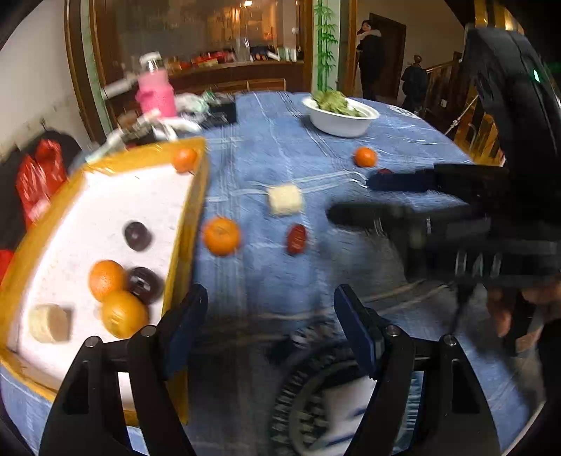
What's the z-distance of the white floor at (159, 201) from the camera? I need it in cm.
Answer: 23.3
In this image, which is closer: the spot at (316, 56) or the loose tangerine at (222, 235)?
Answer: loose tangerine at (222, 235)
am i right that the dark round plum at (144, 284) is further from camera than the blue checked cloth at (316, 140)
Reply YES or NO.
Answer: NO
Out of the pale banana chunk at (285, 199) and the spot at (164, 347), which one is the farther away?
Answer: pale banana chunk at (285, 199)
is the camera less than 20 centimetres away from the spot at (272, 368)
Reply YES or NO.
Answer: YES
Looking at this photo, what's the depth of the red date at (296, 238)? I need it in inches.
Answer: 7.1
